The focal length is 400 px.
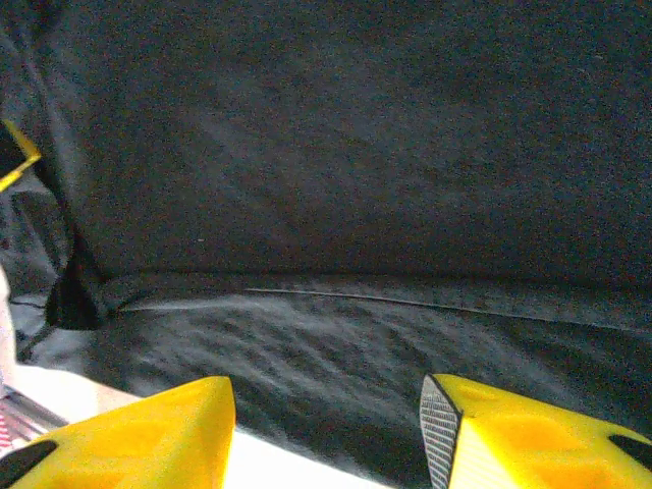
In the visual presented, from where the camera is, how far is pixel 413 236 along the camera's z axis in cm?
18.9

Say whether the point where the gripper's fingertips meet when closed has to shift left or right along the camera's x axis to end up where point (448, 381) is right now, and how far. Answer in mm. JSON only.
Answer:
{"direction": "right", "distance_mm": 25}

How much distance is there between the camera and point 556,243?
6.19 inches

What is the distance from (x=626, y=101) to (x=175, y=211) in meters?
0.253

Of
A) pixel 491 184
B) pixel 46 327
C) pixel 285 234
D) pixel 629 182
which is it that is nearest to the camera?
pixel 629 182

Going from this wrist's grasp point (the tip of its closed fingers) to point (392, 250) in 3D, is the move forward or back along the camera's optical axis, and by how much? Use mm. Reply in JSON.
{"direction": "forward", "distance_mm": 104}

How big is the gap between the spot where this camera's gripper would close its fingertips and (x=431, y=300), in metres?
0.111

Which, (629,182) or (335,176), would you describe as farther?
(335,176)

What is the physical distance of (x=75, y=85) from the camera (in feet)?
1.032

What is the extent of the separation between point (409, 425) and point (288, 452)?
0.348 feet

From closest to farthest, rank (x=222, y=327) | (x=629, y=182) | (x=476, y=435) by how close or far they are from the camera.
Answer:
(x=476, y=435) < (x=629, y=182) < (x=222, y=327)

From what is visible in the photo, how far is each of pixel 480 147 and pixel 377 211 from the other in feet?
0.181

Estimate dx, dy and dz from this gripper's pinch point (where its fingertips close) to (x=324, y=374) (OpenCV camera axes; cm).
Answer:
(0.0, 4.3, 15.1)

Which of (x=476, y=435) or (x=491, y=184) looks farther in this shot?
(x=491, y=184)

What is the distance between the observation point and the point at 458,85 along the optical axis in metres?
0.163

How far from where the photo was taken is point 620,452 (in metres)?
0.058

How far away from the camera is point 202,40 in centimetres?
23.1

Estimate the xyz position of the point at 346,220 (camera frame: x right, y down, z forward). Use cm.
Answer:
(1.3, -1.3, 20.7)

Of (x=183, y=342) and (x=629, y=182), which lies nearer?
(x=629, y=182)

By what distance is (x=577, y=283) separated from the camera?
0.515 feet

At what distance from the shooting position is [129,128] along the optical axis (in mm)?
287

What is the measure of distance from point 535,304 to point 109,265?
12.78 inches

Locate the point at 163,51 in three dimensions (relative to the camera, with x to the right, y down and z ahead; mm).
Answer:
(-100, -123, 250)

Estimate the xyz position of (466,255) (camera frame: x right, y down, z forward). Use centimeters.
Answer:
(6.4, 0.4, 17.8)

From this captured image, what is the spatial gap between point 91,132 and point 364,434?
30.1cm

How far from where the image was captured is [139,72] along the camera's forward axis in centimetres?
26.8

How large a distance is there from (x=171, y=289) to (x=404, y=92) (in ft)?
0.720
